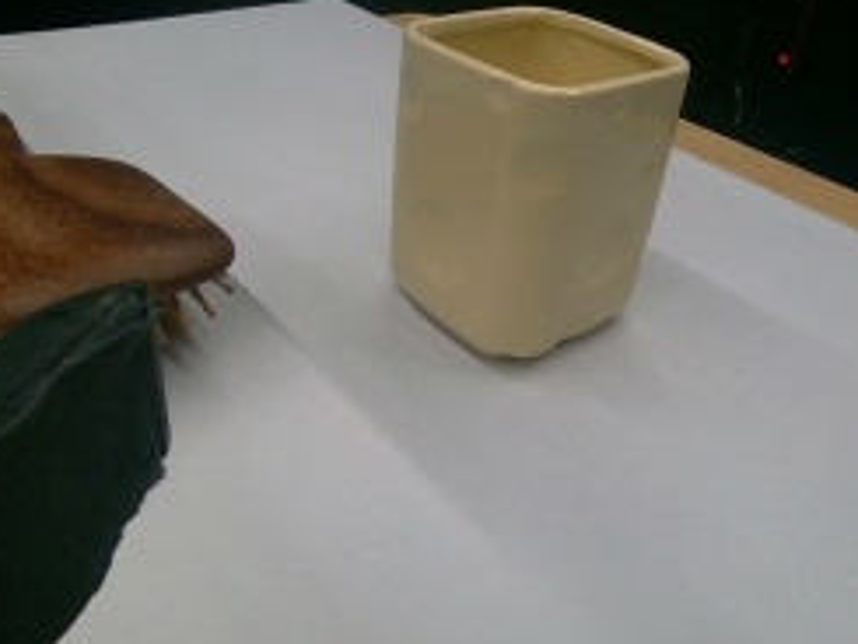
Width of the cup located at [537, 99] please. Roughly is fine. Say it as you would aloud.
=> ninety-seven millimetres
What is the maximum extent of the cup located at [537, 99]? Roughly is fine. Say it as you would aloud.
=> one hundred thirty-eight millimetres
